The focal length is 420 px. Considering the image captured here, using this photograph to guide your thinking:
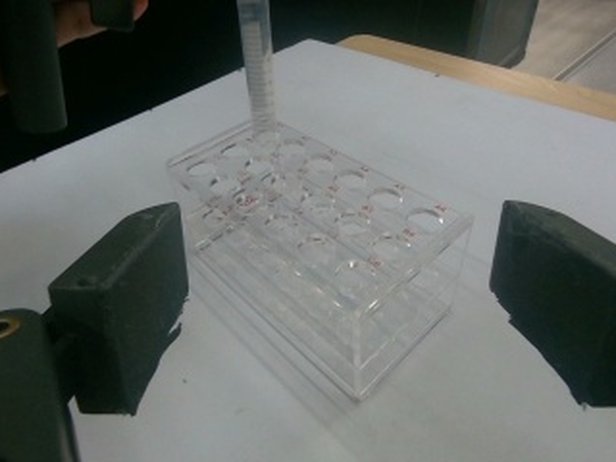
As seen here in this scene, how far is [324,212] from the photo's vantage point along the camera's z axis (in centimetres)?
20.7

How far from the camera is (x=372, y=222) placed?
7.82 inches

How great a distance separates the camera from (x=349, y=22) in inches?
51.23

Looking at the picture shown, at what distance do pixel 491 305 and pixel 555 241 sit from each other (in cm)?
17.6

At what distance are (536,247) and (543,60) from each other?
247.3 cm

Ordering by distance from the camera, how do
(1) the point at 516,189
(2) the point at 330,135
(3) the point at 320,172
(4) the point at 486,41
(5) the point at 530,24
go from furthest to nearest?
(5) the point at 530,24, (4) the point at 486,41, (2) the point at 330,135, (1) the point at 516,189, (3) the point at 320,172

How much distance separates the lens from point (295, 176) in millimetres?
232

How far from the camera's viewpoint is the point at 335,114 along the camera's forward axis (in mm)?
417

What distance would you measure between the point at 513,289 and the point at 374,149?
28.6cm

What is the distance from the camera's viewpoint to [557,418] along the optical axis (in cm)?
19.4

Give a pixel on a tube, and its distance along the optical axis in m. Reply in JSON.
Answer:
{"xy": [258, 66], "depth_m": 0.219}

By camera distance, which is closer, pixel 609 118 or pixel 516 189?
pixel 516 189

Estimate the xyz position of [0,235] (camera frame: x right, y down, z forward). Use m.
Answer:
(-0.233, 0.004, 0.316)

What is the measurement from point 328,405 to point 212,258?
127mm

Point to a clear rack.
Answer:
[326, 251]

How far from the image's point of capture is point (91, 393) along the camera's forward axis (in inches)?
2.80

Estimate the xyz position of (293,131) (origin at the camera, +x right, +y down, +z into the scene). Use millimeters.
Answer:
(-9, -61, 259)

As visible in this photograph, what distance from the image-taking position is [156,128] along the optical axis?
42.4 cm

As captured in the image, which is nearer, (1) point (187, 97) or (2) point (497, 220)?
(2) point (497, 220)
